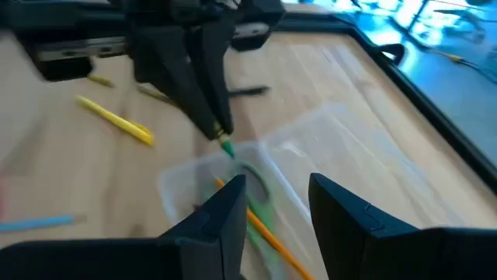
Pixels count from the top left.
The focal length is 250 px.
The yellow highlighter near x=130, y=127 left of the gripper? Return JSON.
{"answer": true}
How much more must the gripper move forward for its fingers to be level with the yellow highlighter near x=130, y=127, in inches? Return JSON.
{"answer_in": 9}
